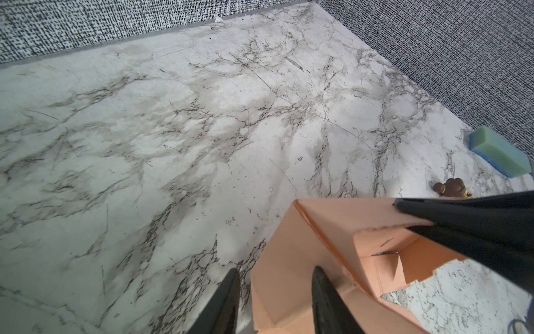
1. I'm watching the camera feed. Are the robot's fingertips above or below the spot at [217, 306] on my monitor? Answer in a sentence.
In the picture, the robot's fingertips are above the spot at [217, 306].
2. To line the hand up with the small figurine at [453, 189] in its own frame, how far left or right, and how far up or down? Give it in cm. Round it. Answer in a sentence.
To line the gripper up with the small figurine at [453, 189] in its own frame, it should move 28 cm right and 7 cm down.
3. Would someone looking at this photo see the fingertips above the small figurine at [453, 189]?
No.
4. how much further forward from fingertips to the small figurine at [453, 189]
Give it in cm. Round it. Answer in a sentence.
Measured along the approach axis, the fingertips are short of the small figurine at [453, 189] by 19 cm.
